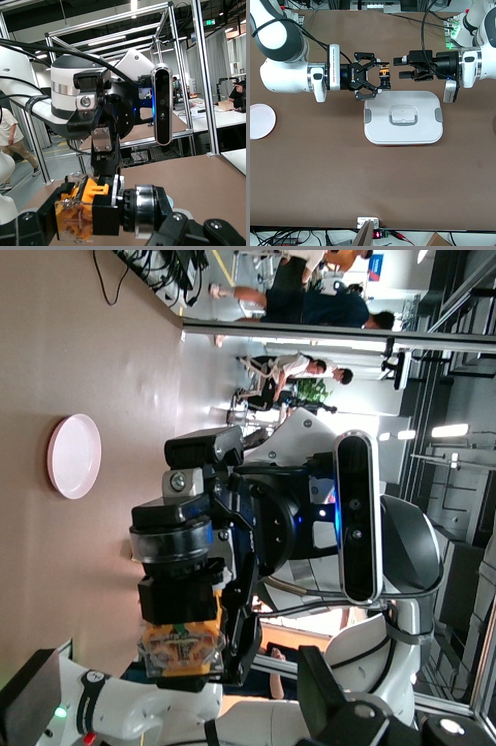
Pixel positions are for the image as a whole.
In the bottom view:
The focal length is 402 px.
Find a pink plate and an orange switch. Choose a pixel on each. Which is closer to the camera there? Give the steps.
Pink plate: pixel (72, 456), depth ~ 86.4 cm
Orange switch: pixel (183, 648), depth ~ 14.9 cm
Comparison: 14.9 < 86.4
Closer to the camera: orange switch
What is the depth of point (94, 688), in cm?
87.2
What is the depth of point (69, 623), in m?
0.97
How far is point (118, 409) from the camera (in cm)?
104.9
